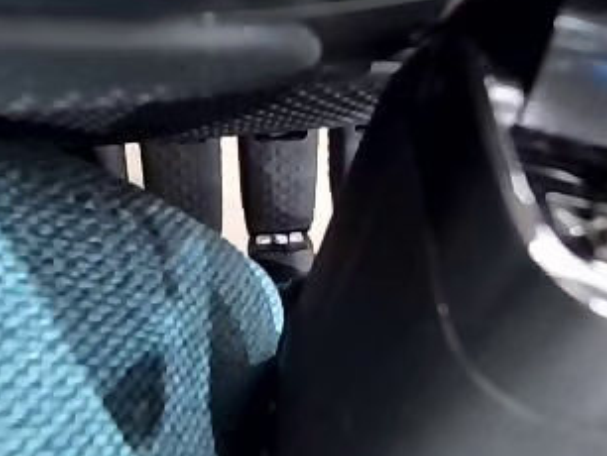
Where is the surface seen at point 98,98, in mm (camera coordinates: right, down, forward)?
(-23, -15, 66)

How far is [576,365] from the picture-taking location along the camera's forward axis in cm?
5.5

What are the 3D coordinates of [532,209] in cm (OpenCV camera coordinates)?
(1.9, -0.2, 5.4)

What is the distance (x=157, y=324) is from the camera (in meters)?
0.068

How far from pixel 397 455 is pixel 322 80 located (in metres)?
0.044

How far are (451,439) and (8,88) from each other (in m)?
0.058

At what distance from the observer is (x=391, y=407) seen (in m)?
0.065

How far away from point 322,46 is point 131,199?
0.096ft

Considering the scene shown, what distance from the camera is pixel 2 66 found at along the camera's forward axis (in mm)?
57

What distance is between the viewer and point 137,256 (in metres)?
0.069

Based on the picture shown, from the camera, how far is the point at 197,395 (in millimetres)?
70

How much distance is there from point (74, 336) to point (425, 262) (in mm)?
36

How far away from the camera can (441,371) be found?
0.060 meters

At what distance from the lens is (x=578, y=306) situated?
0.171ft

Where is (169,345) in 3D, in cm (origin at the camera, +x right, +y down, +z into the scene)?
(-1.5, 1.3, 6.8)

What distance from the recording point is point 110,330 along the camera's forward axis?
64 mm
